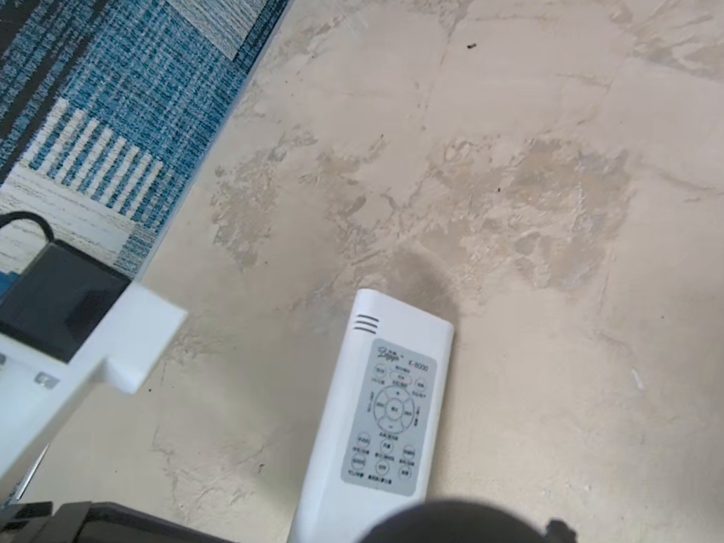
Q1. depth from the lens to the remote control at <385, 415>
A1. 21.9 centimetres

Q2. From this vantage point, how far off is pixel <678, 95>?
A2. 21.7 centimetres

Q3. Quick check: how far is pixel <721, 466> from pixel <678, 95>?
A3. 17.1 centimetres

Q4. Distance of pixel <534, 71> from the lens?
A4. 28.8 centimetres

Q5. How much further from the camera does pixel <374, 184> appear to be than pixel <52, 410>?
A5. 18.2 centimetres

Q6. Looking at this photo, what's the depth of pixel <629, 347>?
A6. 18.8 centimetres

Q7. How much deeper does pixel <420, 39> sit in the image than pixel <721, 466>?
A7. 22.7 centimetres

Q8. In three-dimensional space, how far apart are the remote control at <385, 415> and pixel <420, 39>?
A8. 28.5 centimetres

